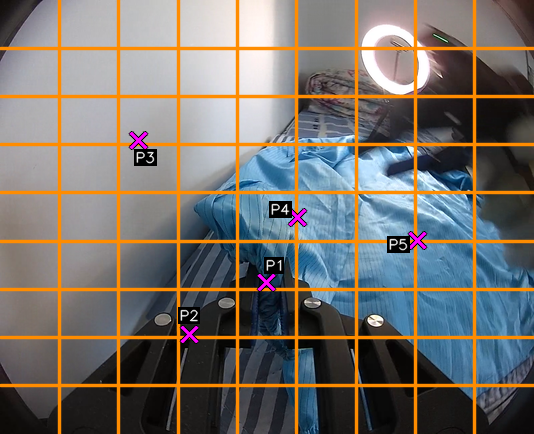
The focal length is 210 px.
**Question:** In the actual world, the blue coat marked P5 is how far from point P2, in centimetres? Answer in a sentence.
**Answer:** Measured in 3D, the distance from the blue coat marked P5 to point P2 is 33 centimetres.

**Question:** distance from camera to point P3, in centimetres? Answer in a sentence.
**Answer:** The distance between the lens and point P3 is 18 centimetres.

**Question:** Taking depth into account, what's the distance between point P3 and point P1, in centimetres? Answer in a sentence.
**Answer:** The distance of point P3 from point P1 is about 19 centimetres.

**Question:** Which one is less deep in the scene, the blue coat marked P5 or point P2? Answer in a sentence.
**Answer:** The blue coat marked P5 and point P2 differ in depth, and the closer of them is point P2.

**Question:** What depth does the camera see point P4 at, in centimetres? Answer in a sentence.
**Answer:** From where the picture was taken, point P4 is about 29 centimetres away.

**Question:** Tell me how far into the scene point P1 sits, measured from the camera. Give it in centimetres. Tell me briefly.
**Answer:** The camera is separated from point P1 by 10 centimetres.

